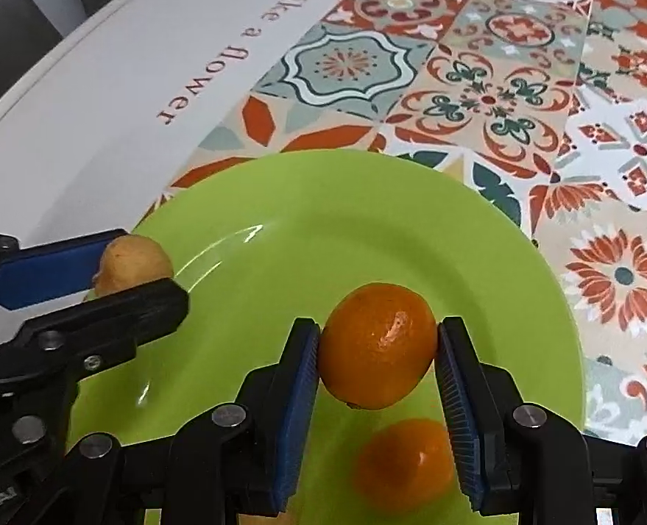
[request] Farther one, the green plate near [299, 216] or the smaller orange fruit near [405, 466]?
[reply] The green plate.
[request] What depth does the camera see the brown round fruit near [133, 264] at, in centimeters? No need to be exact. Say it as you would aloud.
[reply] Thirteen centimetres.
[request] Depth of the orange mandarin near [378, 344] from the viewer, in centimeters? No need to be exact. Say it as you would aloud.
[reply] Eleven centimetres.
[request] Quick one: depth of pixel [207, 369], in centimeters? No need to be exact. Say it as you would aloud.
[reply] Nineteen centimetres.
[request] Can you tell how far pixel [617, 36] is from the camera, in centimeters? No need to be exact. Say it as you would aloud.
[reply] Twenty-six centimetres.
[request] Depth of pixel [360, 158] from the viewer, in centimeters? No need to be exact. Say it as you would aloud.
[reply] Twenty-one centimetres.
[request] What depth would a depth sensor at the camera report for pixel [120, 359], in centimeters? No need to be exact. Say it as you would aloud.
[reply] Eleven centimetres.
